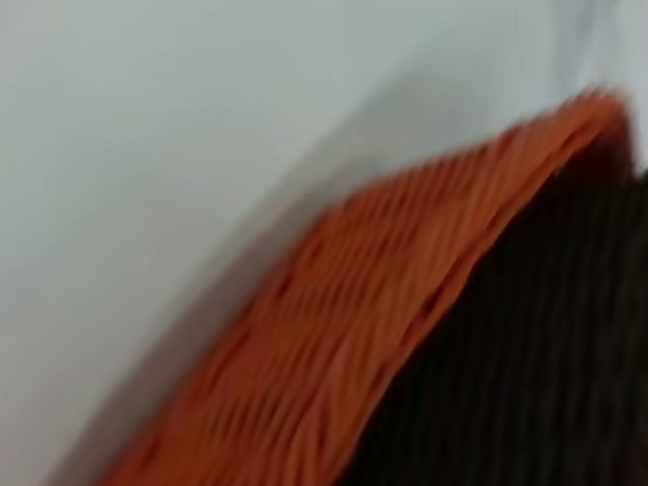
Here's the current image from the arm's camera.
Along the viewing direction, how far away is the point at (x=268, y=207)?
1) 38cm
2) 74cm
1)
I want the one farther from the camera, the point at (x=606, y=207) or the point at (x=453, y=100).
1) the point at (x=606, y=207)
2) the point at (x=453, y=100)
2)
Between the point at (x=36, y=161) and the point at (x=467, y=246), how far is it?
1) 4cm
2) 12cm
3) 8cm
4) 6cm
2)
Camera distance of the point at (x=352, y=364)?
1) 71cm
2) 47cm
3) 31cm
3)
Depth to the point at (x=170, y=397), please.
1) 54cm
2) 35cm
2)
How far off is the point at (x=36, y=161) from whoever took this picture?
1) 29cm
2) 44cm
1)
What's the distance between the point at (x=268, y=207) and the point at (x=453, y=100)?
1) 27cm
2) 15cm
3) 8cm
2)
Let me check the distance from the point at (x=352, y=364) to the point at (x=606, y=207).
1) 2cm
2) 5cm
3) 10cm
3)
